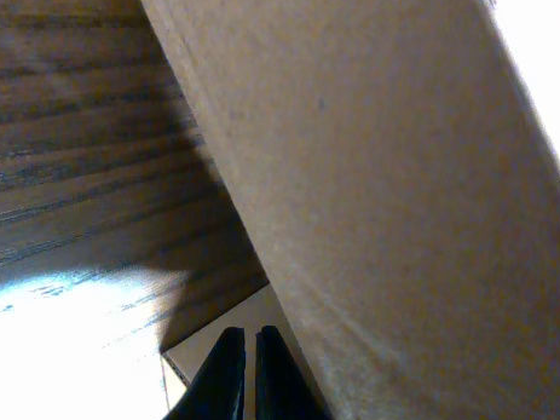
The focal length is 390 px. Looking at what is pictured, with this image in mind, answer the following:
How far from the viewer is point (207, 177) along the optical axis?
0.095 meters

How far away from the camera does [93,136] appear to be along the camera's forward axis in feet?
0.225

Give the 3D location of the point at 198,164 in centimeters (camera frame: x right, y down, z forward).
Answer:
(-1.9, -1.1, 9.1)

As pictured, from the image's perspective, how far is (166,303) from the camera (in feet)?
0.347

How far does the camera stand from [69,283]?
0.260ft

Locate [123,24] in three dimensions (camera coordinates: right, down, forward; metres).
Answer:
(-0.026, -0.031, 0.063)

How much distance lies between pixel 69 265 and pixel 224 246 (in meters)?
0.045

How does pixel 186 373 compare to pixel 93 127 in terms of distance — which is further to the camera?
pixel 186 373

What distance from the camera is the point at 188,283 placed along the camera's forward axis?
0.358ft

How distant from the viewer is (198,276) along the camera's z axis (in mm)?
111

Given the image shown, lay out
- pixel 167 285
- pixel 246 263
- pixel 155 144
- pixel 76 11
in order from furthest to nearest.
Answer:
1. pixel 246 263
2. pixel 167 285
3. pixel 155 144
4. pixel 76 11

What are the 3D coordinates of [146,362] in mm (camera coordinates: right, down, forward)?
(-39, 44, 112)

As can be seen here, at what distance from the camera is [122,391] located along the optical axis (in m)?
0.109

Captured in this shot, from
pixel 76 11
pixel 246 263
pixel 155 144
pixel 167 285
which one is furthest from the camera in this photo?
pixel 246 263

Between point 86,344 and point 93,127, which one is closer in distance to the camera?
point 93,127

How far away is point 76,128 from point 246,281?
0.079 meters

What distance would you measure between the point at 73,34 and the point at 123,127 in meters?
0.018

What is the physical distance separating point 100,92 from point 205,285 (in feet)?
0.215

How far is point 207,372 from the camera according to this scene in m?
0.069

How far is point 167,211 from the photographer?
9.0 cm

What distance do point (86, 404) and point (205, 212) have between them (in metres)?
0.061
